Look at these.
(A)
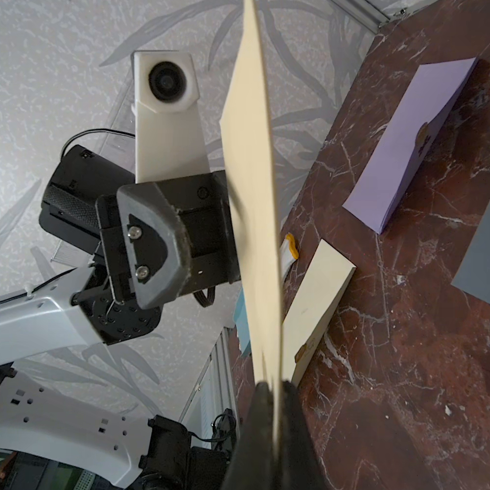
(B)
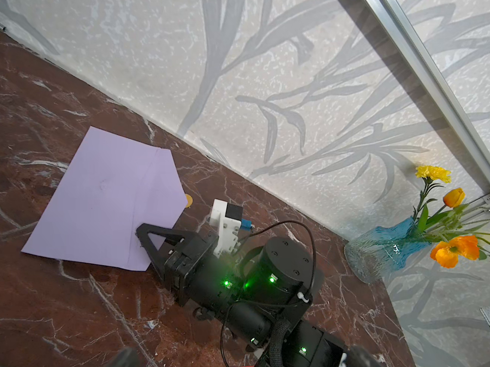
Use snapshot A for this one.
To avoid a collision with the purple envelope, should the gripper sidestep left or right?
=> left
